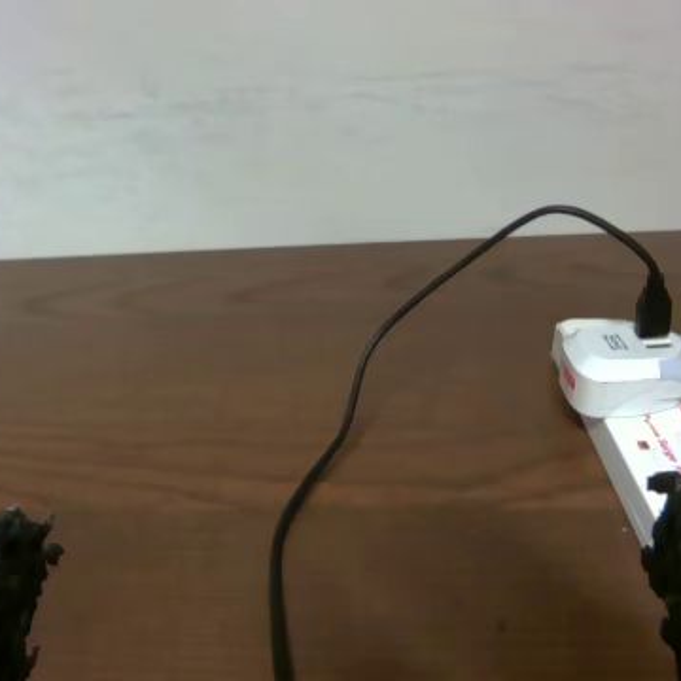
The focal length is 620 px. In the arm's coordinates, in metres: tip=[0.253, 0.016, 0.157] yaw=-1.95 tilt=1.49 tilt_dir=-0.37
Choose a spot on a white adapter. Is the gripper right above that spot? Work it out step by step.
White adapter: pixel (630, 379)
Where the gripper would land: below the picture
Error right in the picture ≈ 0.148 m
Error up in the picture ≈ 0.203 m
Picture right, in the arm's axes = (cos(yaw), sin(yaw)) = (cos(-1.95), sin(-1.95)) = (-0.370, -0.929)
Picture up, in the arm's axes = (-sin(yaw), cos(yaw)) = (0.929, -0.370)
Move = error right × picture right + error up × picture up = 0.148 × (-0.370, -0.929) + 0.203 × (0.929, -0.370) = (0.134, -0.213) m
Goal = tip + move = (0.253, 0.016) + (0.134, -0.213) = (0.387, -0.197) m
Distance to move = √(0.134² + (-0.213)²) = 0.252 m
Lined up (within 0.02 m)? 0.252 ≥ 0.02, so no
